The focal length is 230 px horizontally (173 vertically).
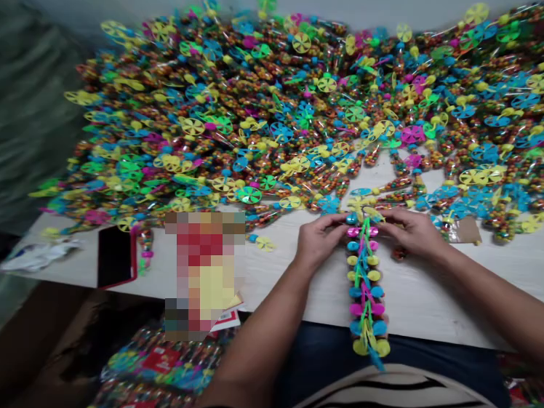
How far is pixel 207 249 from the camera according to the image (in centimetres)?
56.5

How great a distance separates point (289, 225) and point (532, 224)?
43.4 centimetres

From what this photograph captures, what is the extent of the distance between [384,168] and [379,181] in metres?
0.046

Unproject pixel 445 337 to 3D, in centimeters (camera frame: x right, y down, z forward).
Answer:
(25.2, 26.4, 27.8)

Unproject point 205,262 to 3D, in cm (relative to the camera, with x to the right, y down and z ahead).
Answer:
(-13.7, 17.1, 56.8)

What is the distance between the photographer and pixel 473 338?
0.261m

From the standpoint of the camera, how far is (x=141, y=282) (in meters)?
0.538

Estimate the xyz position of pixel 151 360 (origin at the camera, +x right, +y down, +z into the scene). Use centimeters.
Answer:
(-31.7, 57.2, 73.6)

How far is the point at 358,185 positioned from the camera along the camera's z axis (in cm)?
43.8

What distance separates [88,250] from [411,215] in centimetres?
68.2

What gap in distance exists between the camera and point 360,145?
0.479 m

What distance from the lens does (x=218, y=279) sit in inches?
21.89

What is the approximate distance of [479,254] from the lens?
307mm

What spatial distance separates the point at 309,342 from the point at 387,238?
0.899ft

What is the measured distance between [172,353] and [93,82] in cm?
93.9

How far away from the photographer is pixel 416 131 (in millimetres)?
409

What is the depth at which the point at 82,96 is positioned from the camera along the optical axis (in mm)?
692
